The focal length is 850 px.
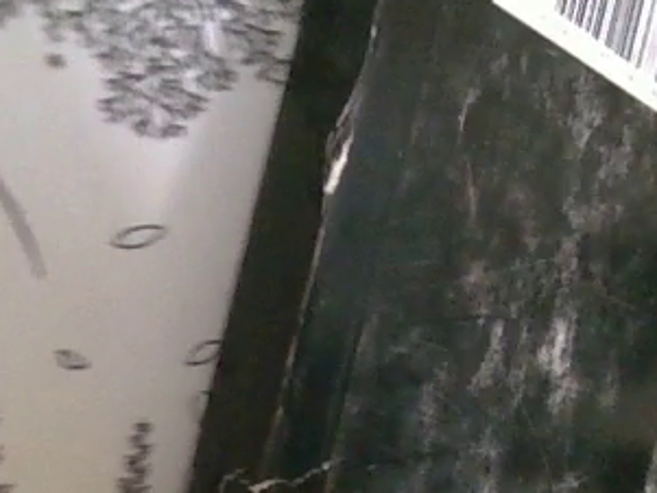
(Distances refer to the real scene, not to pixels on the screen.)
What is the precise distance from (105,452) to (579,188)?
6.7 centimetres

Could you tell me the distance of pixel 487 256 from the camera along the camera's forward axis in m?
0.102

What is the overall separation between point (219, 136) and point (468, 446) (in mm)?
47

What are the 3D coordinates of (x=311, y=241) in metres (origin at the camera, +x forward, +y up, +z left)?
(0.089, 0.000, 0.002)

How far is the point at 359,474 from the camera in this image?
0.092m

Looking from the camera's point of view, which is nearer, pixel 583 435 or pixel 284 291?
pixel 284 291

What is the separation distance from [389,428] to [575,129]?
0.045 m

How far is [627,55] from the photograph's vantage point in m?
0.116

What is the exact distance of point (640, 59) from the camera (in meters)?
0.119

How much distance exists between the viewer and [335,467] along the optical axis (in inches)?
3.55

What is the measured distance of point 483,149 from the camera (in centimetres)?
10.1

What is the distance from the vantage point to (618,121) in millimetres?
116

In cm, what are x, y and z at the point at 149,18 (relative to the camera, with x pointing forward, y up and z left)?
(9.1, 2.3, 1.9)

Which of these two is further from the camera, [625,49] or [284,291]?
[625,49]

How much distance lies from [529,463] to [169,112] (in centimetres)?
6.3

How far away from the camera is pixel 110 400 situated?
0.089 metres

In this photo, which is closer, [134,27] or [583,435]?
[134,27]

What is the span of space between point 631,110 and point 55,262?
3.06 inches

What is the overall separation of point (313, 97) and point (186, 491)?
4.7cm

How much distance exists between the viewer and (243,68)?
0.098 metres

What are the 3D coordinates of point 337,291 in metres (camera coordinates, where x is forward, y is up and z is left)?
(0.089, -0.005, -0.001)
